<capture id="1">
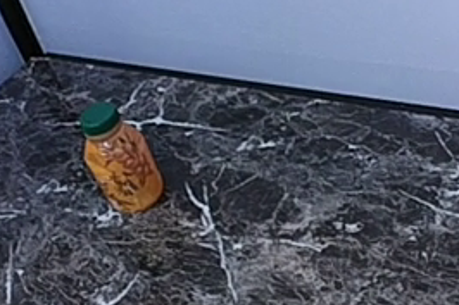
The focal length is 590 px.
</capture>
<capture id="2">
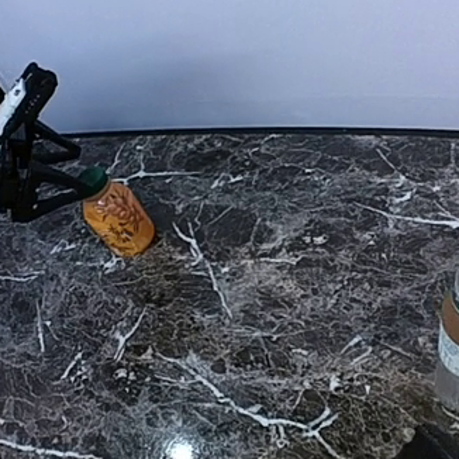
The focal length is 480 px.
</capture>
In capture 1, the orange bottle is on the left.
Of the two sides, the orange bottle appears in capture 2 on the left.
